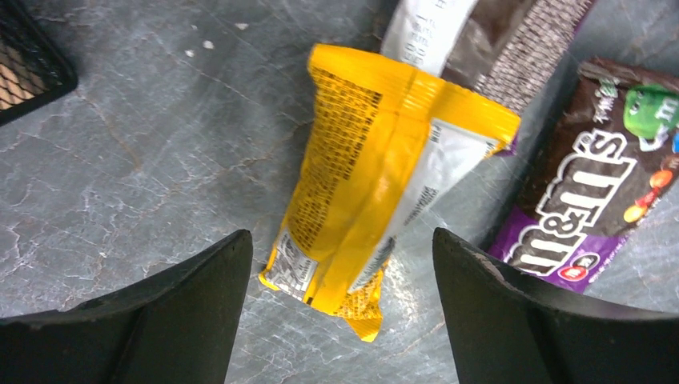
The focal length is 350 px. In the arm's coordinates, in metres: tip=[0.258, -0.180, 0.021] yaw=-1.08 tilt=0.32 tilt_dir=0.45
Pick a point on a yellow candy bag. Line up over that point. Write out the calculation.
Yellow candy bag: pixel (376, 184)
Where the gripper would land: (340, 236)
Gap right in the image ≈ 0.011 m
Gap up in the image ≈ 0.040 m
Image right, in the arm's axes = (cos(yaw), sin(yaw)) = (cos(-1.08), sin(-1.08)) = (0.471, -0.882)
Image up, in the arm's axes = (-sin(yaw), cos(yaw)) = (0.882, 0.471)
Move = gap right · image right + gap up · image up = 0.011 · (0.471, -0.882) + 0.040 · (0.882, 0.471) = (0.040, 0.009) m
New position = tip + move = (0.258, -0.180) + (0.040, 0.009) = (0.298, -0.171) m
Length of the move = √(0.040² + 0.009²) = 0.041 m
Lined up before moving (within 0.02 m)? 0.041 ≥ 0.02, so no
